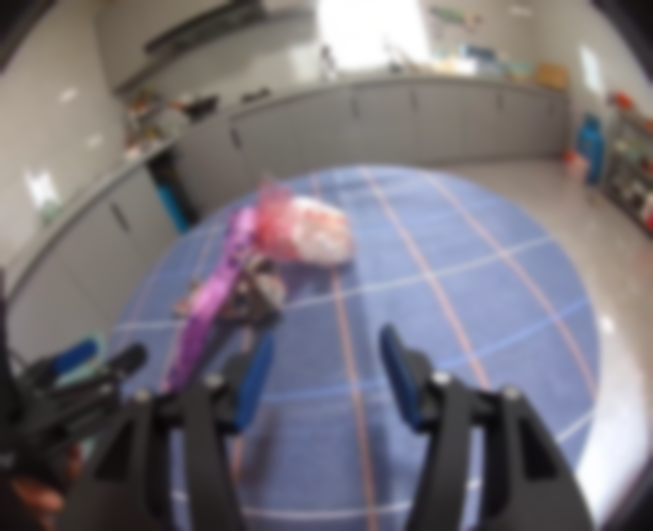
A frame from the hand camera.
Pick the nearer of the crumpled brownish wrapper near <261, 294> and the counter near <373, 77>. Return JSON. {"result": "crumpled brownish wrapper"}
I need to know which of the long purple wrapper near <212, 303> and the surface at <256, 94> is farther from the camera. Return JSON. {"result": "surface at <256, 94>"}
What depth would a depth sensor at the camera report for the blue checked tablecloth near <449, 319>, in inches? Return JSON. {"result_in": 7.2}
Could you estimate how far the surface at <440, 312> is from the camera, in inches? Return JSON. {"result_in": 7.5}
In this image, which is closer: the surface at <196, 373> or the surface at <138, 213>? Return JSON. {"result": "surface at <196, 373>"}
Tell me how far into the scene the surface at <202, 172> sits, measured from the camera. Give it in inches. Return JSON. {"result_in": 60.9}
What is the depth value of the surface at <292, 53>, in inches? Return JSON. {"result_in": 58.2}
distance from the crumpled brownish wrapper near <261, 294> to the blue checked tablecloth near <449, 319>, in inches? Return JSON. {"result_in": 6.3}
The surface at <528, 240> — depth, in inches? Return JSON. {"result_in": 8.3}
